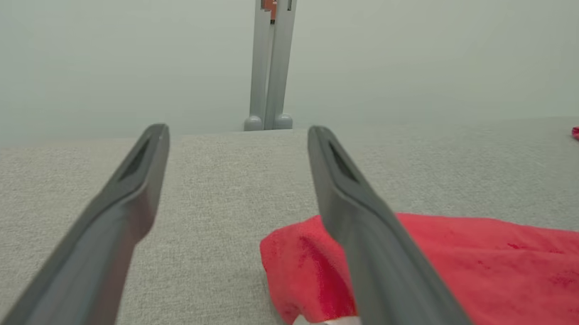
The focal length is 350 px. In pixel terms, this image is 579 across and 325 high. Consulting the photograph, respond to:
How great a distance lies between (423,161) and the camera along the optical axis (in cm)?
41.1

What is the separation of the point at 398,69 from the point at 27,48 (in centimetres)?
74.8

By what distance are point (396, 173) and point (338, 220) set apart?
1.017ft

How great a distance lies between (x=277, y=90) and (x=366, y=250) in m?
0.678

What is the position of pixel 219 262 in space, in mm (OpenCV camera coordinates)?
(-51, 72, 256)

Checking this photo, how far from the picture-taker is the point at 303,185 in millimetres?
345

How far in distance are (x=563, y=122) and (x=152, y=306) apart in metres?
0.638

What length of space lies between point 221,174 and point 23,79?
0.498 metres

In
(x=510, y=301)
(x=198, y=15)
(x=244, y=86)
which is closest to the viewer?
(x=510, y=301)

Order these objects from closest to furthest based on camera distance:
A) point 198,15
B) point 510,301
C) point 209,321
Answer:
point 510,301, point 209,321, point 198,15

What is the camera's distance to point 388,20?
0.713 metres

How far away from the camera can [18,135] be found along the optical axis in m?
0.604

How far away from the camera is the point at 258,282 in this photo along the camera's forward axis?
9.83 inches

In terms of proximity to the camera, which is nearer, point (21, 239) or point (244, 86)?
point (21, 239)

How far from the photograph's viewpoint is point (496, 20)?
2.597 ft

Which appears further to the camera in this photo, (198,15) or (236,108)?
(236,108)

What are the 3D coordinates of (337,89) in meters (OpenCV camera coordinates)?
(0.104, -0.161, 0.769)

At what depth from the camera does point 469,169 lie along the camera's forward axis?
1.338 feet

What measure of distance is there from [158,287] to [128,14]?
51.0 centimetres

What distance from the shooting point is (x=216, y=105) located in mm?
702

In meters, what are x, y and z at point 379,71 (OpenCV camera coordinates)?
(0.191, -0.199, 0.773)

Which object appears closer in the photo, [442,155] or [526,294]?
[526,294]

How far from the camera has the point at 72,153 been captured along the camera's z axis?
1.158 feet
